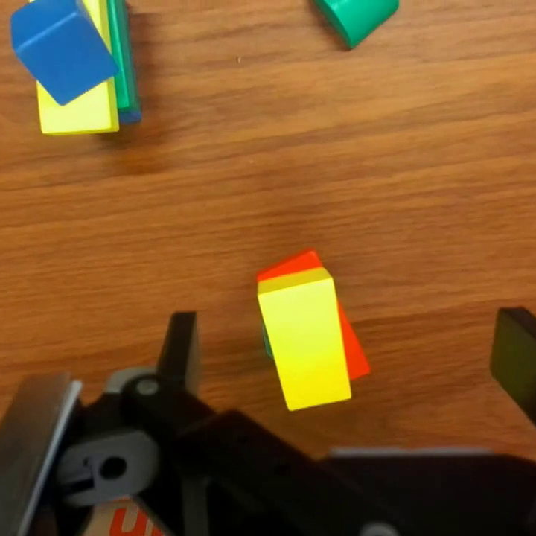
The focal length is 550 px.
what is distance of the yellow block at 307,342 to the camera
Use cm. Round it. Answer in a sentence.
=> The camera is 24 cm from the yellow block at 307,342.
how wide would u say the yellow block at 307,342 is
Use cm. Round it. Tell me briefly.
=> Something like 3 cm.
